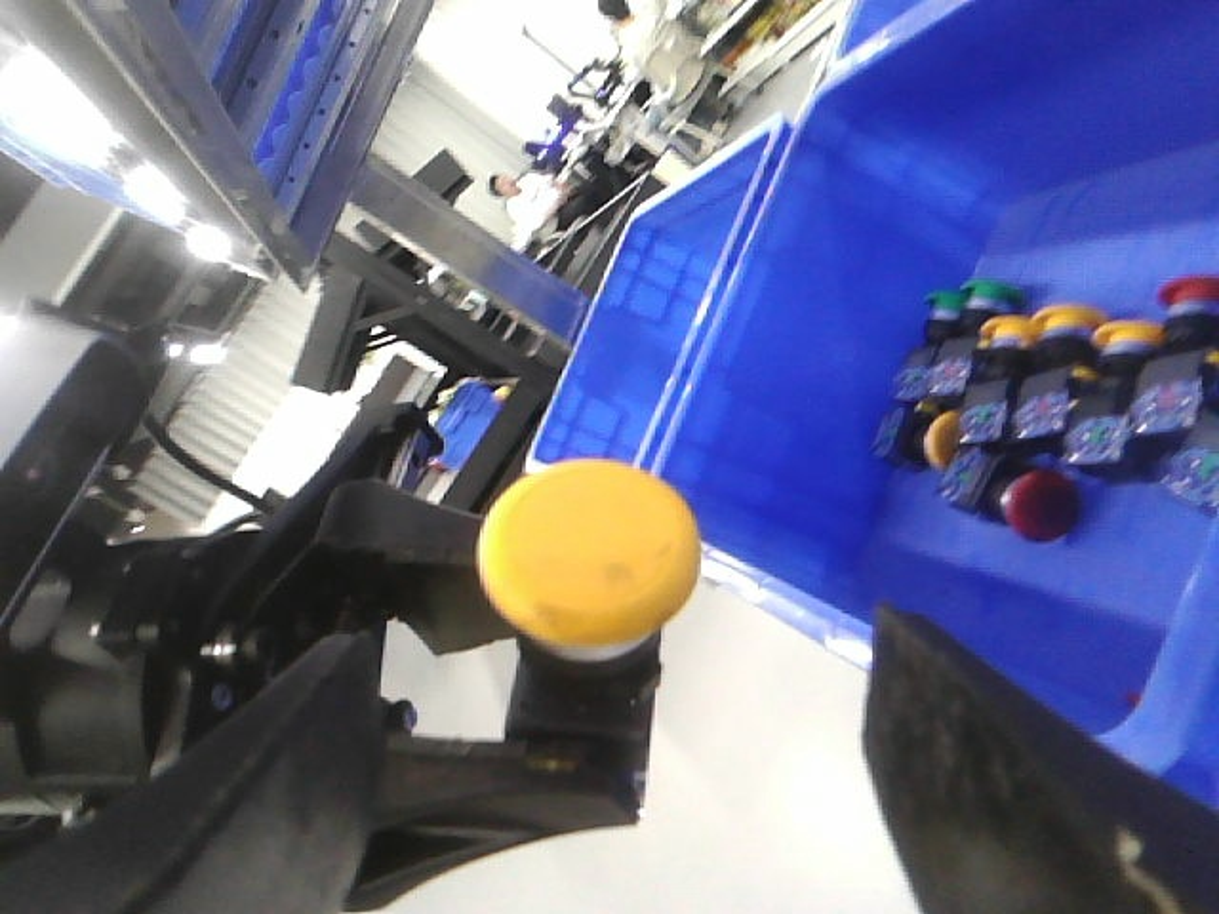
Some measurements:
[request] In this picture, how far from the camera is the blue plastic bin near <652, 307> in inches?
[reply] 44.6 inches.
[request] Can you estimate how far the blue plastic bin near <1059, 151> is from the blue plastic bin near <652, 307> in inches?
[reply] 23.5 inches.
